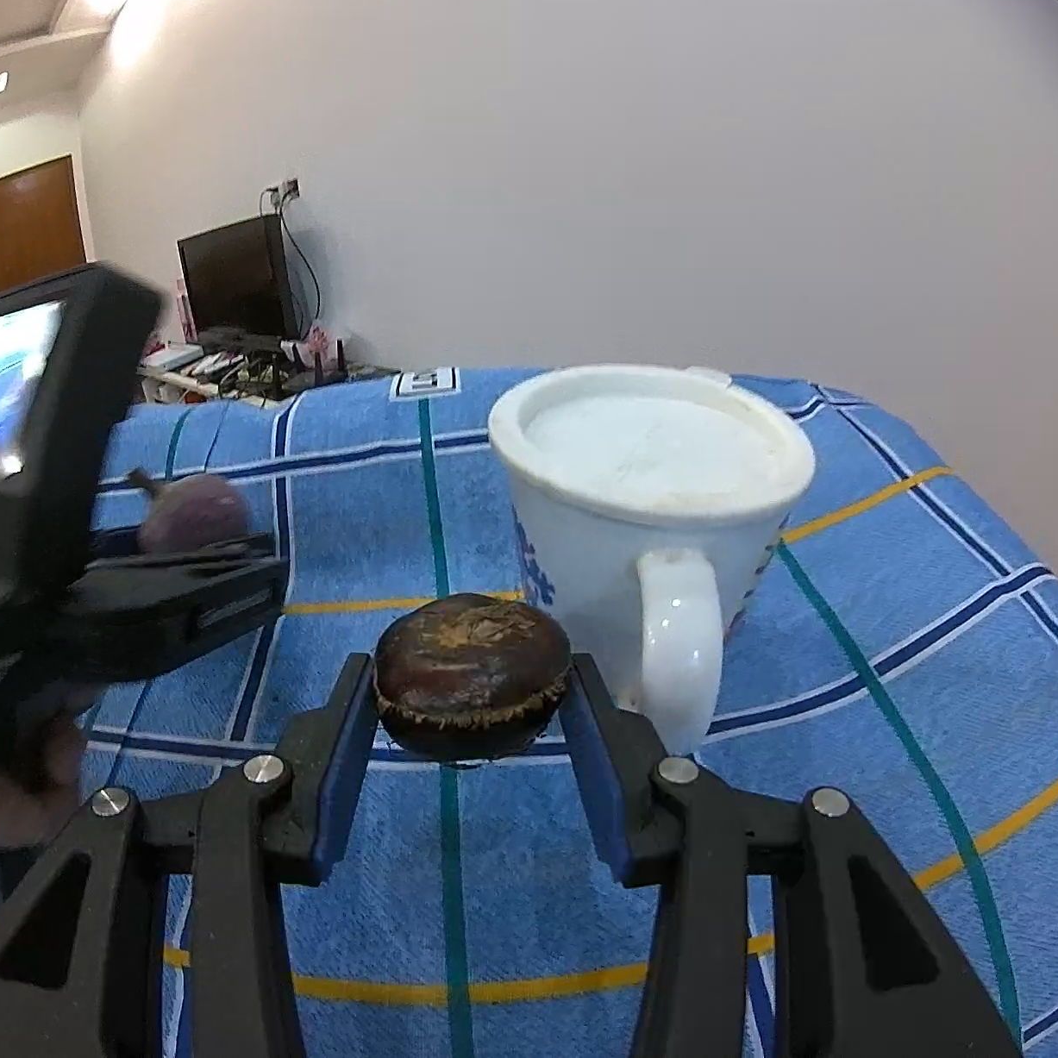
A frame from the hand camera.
(1) In a NumPy image array indexed as img[row, col] with row 0 at the top, is the row index of the white mug larger than that of the dark brown fruit at pixel (471,678)?
a) no b) yes
Solution: a
(2) If someone behind the camera can't find the dark brown fruit at pixel (471,678), should I say check to the right or left of the white mug?
a) right b) left
Solution: b
(3) Which way should I push the dark brown fruit at pixel (471,678) to get it closer to the white mug: right or left, from the camera's view?
a) right b) left
Solution: a
